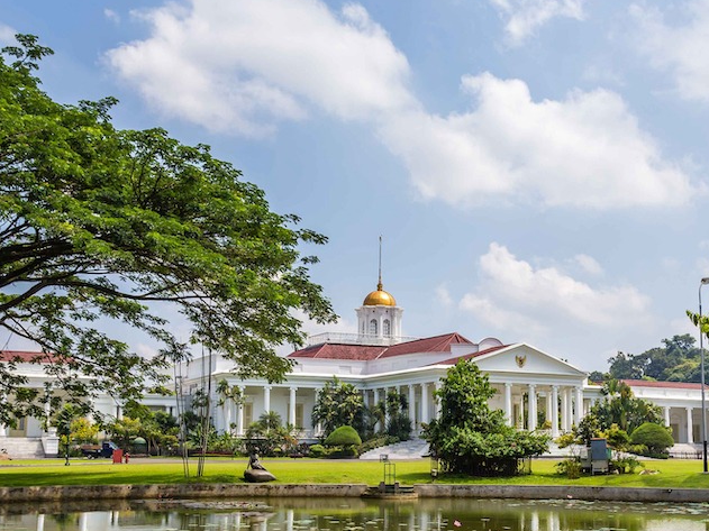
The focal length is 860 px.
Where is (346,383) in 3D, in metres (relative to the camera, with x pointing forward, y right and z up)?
(60.27, -0.55, -8.35)

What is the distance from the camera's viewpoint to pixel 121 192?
61.5 feet

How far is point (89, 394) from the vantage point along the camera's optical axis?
26253 mm

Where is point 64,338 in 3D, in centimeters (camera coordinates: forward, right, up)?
(2380, -800, -203)

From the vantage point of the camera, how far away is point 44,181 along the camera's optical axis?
60.9ft

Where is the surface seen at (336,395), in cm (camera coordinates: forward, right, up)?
(5685, -119, -870)

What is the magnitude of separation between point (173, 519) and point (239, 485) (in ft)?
22.8

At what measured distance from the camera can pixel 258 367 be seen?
24.4 m

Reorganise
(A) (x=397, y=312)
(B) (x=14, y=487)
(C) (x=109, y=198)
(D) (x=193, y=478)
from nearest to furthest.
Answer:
(C) (x=109, y=198) → (B) (x=14, y=487) → (D) (x=193, y=478) → (A) (x=397, y=312)

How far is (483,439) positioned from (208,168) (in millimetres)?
16174

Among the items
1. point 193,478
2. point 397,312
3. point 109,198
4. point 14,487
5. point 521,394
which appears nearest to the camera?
point 109,198

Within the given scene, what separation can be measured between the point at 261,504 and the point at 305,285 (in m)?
6.20

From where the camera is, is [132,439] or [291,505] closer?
[291,505]

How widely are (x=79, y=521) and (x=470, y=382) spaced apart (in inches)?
701

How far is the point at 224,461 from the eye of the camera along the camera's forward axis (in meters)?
41.1

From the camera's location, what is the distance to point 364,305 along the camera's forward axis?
7553cm

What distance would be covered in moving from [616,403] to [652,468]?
1957 centimetres

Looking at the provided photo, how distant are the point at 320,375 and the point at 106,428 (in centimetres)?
2371

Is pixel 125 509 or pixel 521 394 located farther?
pixel 521 394

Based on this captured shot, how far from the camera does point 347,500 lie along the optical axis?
25006mm

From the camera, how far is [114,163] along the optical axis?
19.0 meters

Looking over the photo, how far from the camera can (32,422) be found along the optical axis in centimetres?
5869

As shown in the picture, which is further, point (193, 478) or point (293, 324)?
point (193, 478)
